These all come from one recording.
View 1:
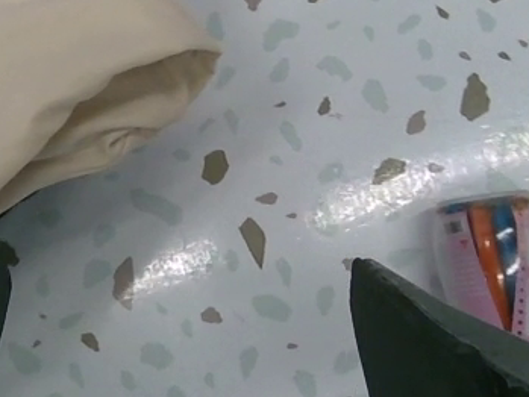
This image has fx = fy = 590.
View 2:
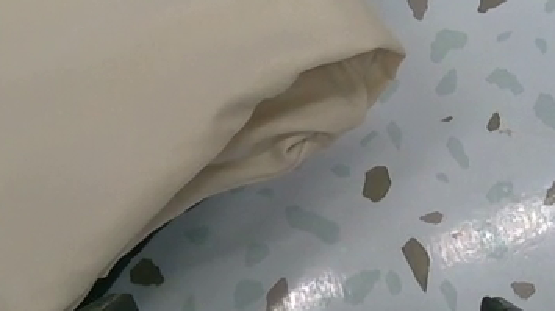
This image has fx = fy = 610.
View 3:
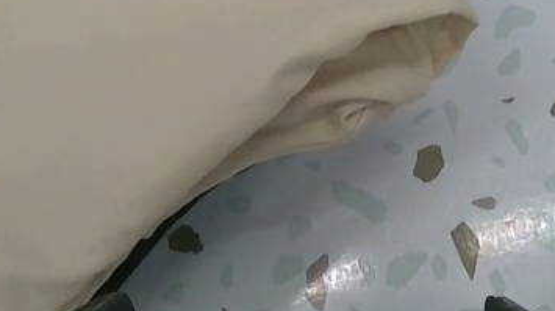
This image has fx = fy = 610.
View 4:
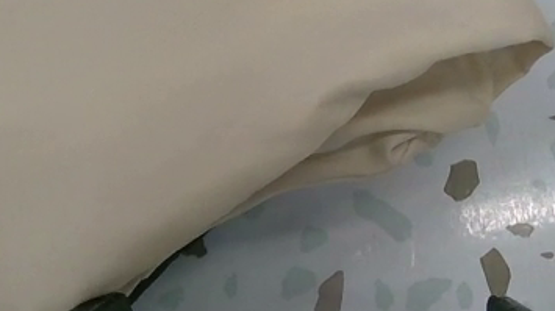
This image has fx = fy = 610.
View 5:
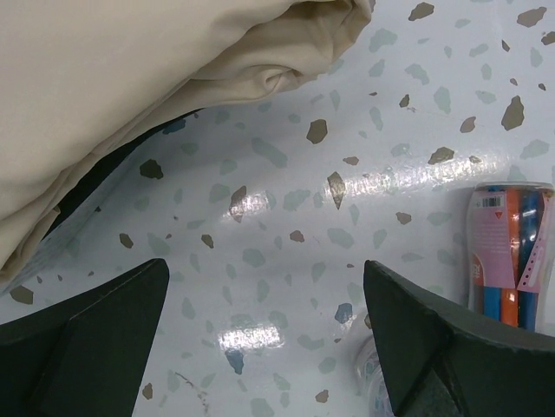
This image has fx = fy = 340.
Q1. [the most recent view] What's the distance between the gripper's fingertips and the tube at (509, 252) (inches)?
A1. 6.0

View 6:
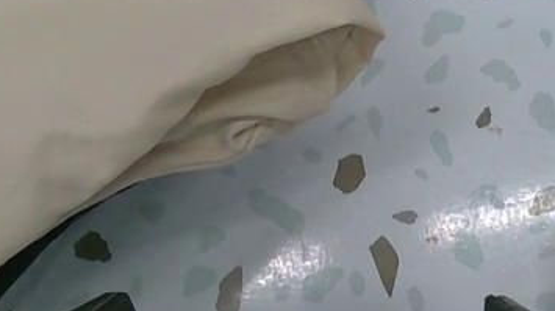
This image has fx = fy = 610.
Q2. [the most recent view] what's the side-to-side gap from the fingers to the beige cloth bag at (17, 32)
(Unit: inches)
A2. left: 2.9

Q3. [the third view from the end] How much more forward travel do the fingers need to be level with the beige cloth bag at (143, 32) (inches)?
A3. 1.8

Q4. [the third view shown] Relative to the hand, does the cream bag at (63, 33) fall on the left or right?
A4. left

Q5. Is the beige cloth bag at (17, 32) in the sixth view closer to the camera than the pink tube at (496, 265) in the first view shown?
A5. yes

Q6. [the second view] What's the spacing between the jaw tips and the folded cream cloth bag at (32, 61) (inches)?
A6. 4.6

